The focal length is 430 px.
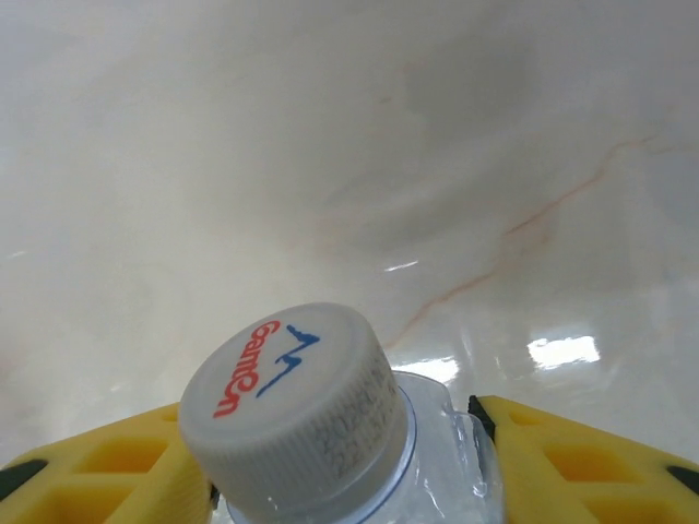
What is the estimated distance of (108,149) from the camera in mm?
127

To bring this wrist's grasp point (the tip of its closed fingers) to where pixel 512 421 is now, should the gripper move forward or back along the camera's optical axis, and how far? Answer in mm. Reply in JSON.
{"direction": "back", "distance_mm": 17}

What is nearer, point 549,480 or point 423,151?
point 549,480

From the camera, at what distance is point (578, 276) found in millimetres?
108

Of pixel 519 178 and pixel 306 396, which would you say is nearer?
pixel 306 396

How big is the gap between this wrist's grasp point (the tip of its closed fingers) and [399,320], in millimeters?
37

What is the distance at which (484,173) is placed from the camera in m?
0.10

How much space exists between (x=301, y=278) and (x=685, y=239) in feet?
0.32

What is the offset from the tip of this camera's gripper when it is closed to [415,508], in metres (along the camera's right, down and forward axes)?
(0.010, 0.007, -0.023)

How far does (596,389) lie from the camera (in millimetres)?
117

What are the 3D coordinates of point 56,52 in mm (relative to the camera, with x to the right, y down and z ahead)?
(-82, -59, 120)

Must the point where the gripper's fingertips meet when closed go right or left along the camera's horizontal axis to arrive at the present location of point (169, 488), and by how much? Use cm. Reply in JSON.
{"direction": "left", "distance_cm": 2.8}

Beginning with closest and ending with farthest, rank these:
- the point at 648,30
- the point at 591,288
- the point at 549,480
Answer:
the point at 549,480, the point at 648,30, the point at 591,288

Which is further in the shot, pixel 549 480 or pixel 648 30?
pixel 648 30

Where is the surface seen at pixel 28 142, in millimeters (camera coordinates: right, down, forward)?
(-100, -37, 133)

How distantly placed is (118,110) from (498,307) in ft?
0.39

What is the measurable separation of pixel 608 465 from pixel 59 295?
170 millimetres

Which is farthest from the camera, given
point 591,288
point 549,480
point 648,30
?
point 591,288

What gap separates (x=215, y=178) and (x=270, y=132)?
22 millimetres

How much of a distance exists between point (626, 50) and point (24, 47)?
15.6 centimetres

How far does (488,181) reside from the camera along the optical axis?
0.10 metres

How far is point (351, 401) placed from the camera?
0.200ft

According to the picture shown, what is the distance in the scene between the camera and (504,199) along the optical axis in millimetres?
105

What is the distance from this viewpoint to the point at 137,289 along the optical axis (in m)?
0.14

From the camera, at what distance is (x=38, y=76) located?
12.4 centimetres

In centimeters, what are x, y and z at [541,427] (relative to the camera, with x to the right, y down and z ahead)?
(3.4, 2.9, 7.4)
